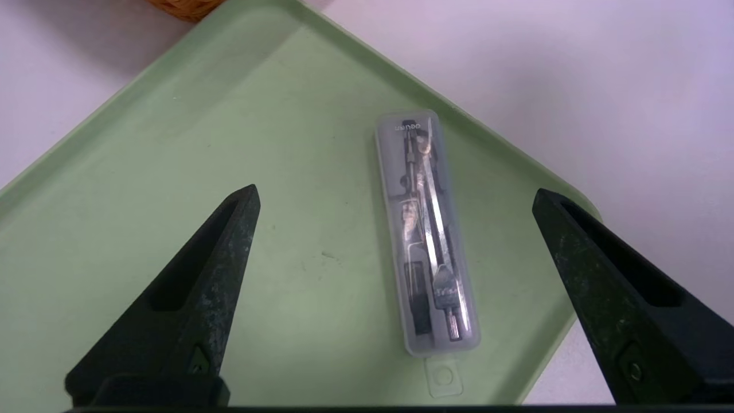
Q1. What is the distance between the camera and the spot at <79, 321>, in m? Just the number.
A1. 0.188

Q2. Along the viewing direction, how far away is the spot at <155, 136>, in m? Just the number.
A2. 0.219

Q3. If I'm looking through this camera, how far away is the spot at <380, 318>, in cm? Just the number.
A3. 18.7

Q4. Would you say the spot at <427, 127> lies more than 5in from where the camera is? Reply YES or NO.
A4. YES.

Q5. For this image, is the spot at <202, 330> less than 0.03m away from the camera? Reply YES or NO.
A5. NO.

